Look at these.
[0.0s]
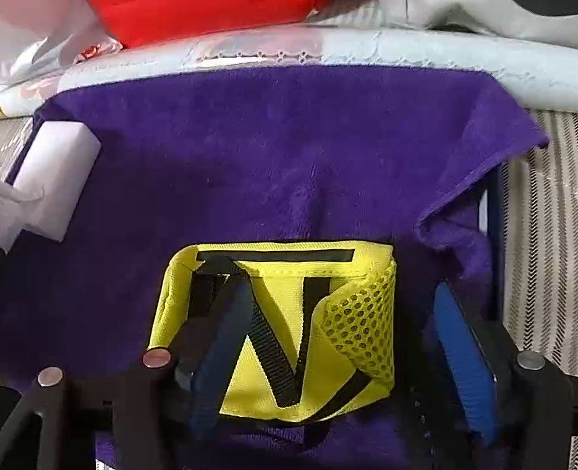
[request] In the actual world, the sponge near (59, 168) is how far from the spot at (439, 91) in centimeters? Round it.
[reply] They're about 24 cm apart.
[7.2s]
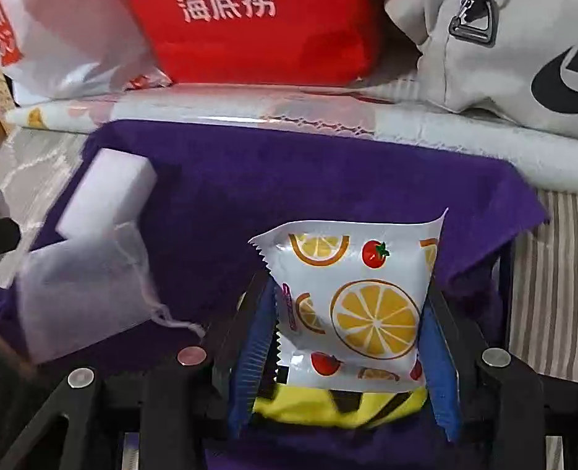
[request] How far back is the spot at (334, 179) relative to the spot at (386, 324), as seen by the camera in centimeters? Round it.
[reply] My estimate is 14 cm.
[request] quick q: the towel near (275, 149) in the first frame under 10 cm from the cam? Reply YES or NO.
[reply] NO
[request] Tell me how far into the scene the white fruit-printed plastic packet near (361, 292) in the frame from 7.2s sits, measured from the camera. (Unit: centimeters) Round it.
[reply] That's 10 cm.
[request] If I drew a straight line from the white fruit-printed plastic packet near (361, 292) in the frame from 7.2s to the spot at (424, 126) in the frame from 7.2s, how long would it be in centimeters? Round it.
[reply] It comes to 17 cm.
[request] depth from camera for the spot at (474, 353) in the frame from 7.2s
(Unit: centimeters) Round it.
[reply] The spot at (474, 353) in the frame from 7.2s sits about 7 cm away.
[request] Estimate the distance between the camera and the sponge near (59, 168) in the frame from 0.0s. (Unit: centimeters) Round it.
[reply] I'd say 22 cm.
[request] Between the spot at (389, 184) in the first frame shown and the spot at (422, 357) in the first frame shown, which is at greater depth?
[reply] The spot at (389, 184) in the first frame shown is deeper.
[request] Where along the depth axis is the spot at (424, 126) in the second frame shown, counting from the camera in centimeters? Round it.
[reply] Somewhere near 23 cm.
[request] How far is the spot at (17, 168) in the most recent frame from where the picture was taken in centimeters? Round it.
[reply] Looks like 39 cm.
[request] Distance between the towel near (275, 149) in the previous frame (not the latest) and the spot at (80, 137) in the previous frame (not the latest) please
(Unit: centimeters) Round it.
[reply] About 15 cm, straight-line.
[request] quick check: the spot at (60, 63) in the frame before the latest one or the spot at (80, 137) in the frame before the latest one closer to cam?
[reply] It's the spot at (80, 137) in the frame before the latest one.
